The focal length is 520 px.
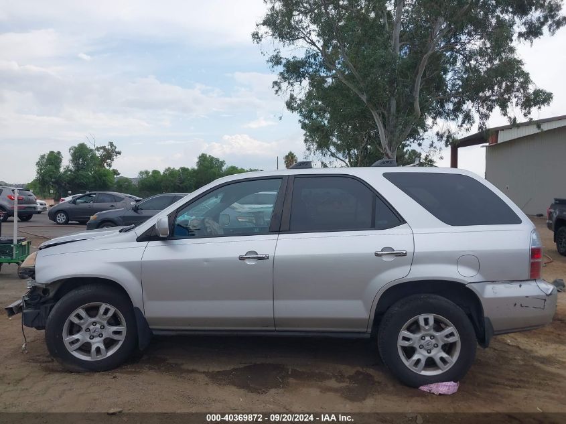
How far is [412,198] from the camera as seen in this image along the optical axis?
4.57 metres

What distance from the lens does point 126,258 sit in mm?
4641

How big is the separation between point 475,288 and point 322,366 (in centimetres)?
158

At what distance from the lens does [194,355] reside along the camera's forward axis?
5.20 metres

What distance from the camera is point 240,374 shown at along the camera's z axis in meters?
4.70

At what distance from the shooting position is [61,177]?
4662cm

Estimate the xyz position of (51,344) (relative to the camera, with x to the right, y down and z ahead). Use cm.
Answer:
(-202, 116, 459)

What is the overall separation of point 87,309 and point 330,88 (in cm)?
2008

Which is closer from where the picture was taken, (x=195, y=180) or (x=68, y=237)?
(x=68, y=237)

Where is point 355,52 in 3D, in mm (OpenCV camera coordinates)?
(2910, -6413, 21094)

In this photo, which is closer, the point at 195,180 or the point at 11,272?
the point at 11,272

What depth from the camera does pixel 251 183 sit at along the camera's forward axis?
4.91 meters

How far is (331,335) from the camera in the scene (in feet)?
14.8

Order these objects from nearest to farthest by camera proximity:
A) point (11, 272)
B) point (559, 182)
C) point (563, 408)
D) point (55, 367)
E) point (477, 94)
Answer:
point (563, 408) → point (55, 367) → point (11, 272) → point (477, 94) → point (559, 182)

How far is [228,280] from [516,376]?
2747mm

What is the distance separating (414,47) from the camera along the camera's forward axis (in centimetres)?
2192

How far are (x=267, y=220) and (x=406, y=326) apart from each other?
58.6 inches

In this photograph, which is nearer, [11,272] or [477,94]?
[11,272]

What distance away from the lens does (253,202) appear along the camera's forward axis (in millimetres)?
4883

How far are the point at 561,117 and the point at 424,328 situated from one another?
24.4 m

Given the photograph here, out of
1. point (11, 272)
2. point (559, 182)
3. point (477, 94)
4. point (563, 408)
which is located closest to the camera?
point (563, 408)

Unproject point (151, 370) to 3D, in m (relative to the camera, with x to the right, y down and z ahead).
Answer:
(-1.20, 1.44, 4.78)

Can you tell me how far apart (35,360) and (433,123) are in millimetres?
22199
